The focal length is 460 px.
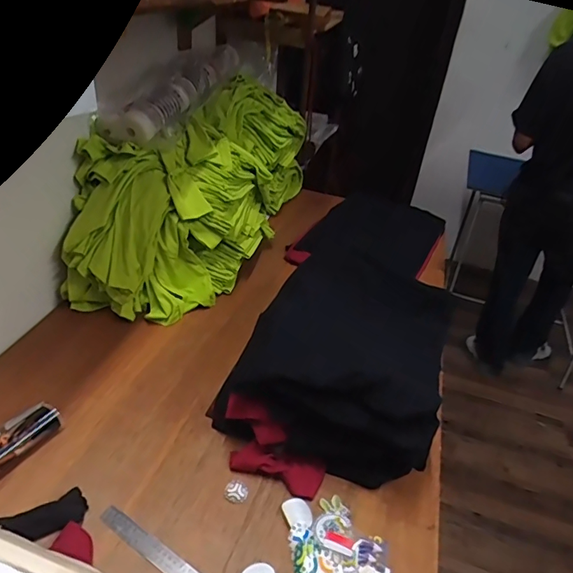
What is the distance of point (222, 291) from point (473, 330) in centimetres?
168.1

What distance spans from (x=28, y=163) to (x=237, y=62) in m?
0.703

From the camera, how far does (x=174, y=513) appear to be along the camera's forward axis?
73.8 centimetres

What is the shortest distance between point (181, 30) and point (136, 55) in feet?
0.491

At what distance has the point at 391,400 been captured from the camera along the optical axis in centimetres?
73.5

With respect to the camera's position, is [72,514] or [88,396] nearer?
[72,514]

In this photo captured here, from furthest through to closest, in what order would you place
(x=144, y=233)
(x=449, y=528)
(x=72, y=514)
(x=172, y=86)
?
1. (x=449, y=528)
2. (x=172, y=86)
3. (x=144, y=233)
4. (x=72, y=514)

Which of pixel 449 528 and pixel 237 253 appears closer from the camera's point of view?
pixel 237 253

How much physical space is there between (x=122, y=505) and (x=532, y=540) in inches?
58.06

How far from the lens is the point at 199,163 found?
1085 millimetres

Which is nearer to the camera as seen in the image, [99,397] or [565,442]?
[99,397]

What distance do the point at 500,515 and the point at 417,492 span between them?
104.9 centimetres

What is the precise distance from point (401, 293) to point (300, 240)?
401mm

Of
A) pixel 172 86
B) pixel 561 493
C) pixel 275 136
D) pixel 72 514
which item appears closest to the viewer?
pixel 72 514

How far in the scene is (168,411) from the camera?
0.883 m

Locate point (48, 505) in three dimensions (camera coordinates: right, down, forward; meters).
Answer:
(-0.364, 0.334, 0.705)

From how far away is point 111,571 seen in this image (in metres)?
0.661

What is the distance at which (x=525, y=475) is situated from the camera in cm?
174.1

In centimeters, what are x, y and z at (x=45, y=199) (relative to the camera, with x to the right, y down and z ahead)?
(-53.8, -19.4, 103.2)

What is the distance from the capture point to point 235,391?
75.8 cm

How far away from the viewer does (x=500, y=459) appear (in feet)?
5.856

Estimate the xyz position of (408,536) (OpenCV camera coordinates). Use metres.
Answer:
(0.196, 0.401, 0.742)

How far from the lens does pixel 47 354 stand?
37.58 inches
